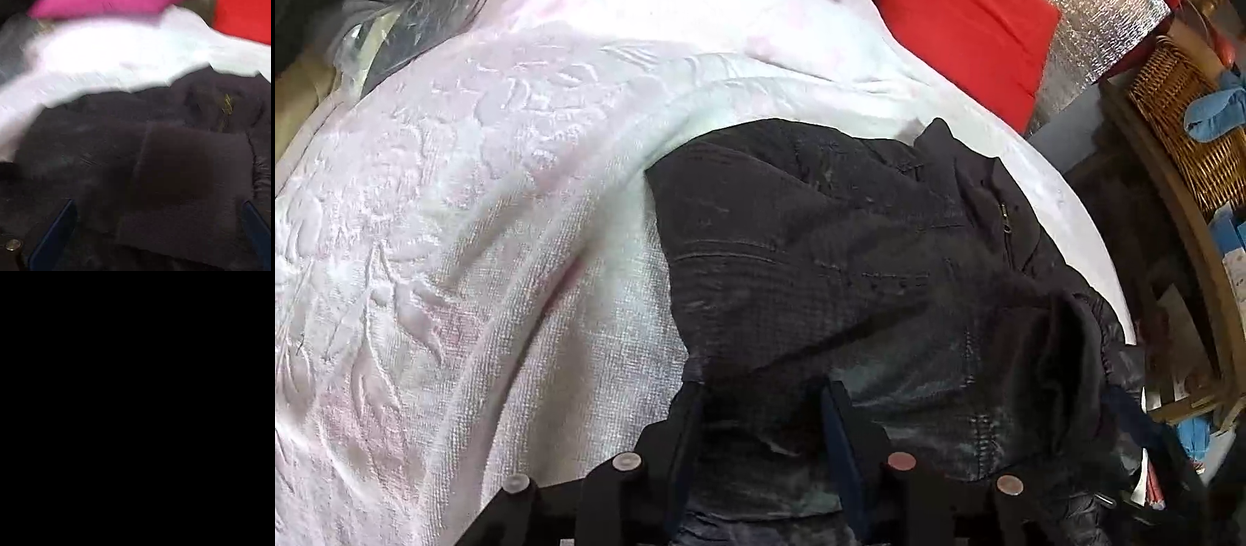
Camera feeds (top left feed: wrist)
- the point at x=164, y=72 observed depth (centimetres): 38.5
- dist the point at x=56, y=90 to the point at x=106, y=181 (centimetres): 28.5
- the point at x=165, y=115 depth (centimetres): 25.3
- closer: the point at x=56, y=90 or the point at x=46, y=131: point at x=46, y=131
